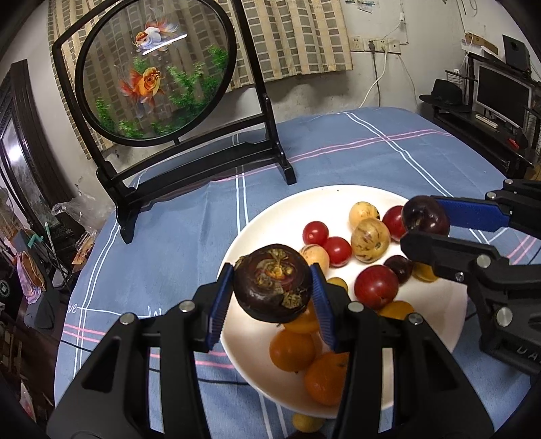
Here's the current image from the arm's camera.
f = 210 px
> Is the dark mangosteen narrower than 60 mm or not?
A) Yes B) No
A
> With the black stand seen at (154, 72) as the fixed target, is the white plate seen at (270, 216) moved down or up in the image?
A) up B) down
A
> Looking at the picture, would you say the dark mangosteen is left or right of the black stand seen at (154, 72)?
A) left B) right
B
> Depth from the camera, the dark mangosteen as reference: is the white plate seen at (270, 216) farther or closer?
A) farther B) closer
A
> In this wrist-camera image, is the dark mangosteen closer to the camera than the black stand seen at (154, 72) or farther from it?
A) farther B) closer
B
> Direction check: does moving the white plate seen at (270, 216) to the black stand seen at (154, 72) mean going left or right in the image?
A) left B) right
A
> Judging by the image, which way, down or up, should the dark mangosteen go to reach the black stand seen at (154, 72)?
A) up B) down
A
